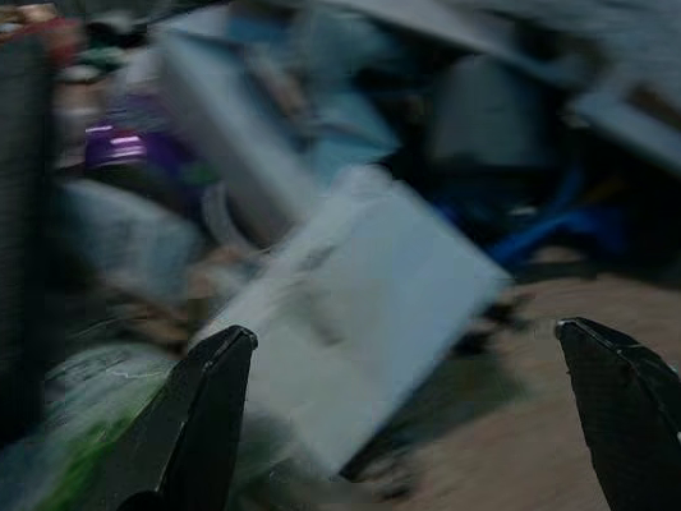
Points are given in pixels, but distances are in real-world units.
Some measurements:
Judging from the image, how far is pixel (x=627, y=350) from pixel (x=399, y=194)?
10.5 centimetres
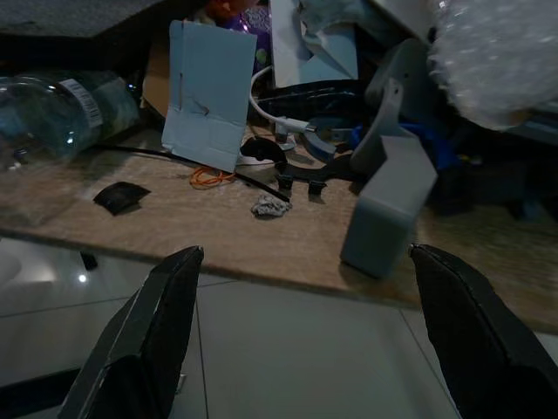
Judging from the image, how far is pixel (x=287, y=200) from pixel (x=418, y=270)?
11.3 centimetres
